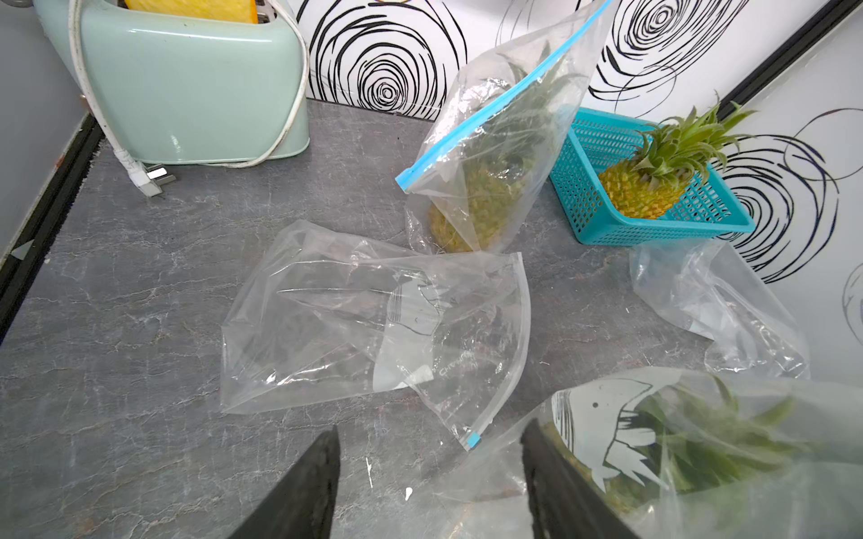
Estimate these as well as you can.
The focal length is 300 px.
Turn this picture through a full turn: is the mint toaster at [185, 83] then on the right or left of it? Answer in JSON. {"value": "left"}
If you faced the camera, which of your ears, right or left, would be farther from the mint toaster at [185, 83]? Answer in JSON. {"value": "left"}
